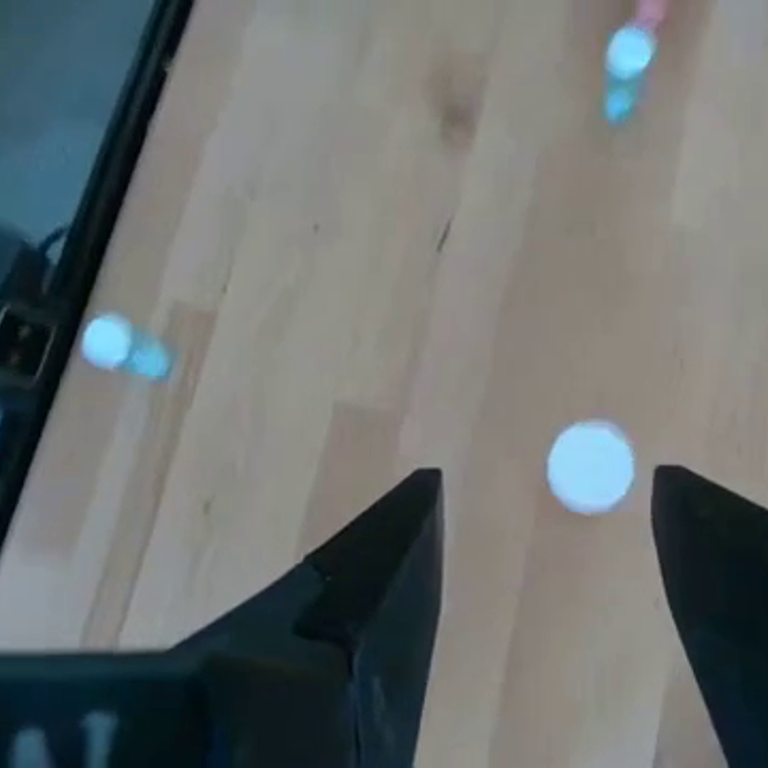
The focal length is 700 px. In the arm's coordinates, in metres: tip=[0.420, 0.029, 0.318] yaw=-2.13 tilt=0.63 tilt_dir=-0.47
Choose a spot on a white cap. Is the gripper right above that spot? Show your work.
White cap: pixel (107, 338)
Going straight down, the gripper lands at: (535, 554)
Gap right in the image ≈ -0.247 m
Gap up in the image ≈ 0.120 m
Image right, in the arm's axes = (cos(yaw), sin(yaw)) = (cos(-2.13), sin(-2.13)) = (-0.531, -0.848)
Image up, in the arm's axes = (-sin(yaw), cos(yaw)) = (0.848, -0.531)
Move = gap right × image right + gap up × image up = -0.247 × (-0.531, -0.848) + 0.120 × (0.848, -0.531) = (0.233, 0.146) m
New position = tip + move = (0.420, 0.029) + (0.233, 0.146) = (0.653, 0.175) m
Distance to move = √(0.233² + 0.146²) = 0.275 m
Lined up (within 0.02 m)? 0.275 ≥ 0.02, so no
